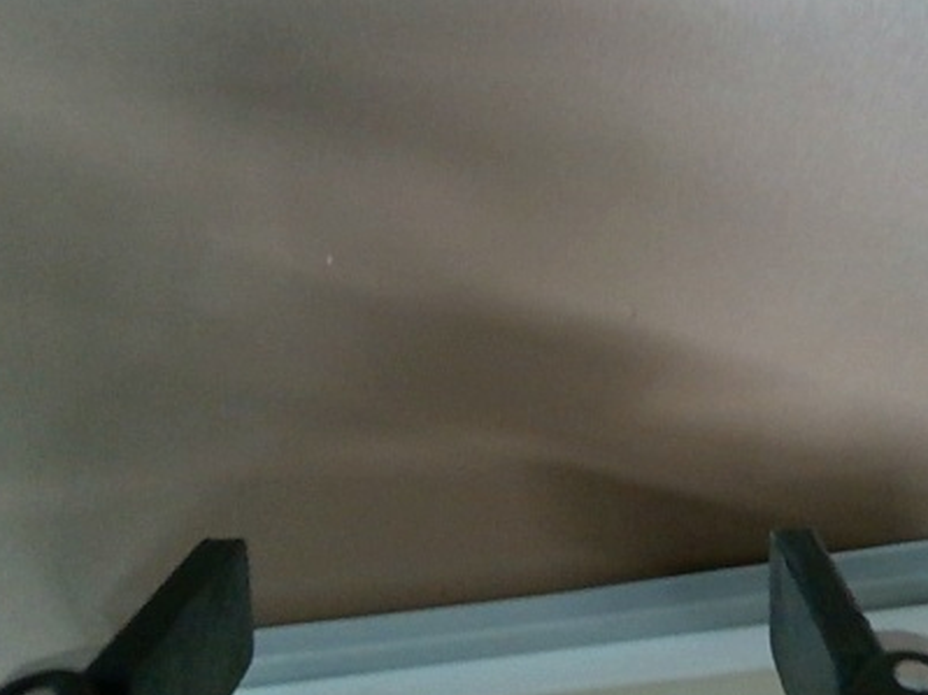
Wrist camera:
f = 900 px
How far to the side of the end effector does the drawer at [752, 624] lie (inches)? 2.0 inches to the right
Along the approach direction, how far is the drawer at [752, 624] past the fingertips (inches)? 1.2 inches
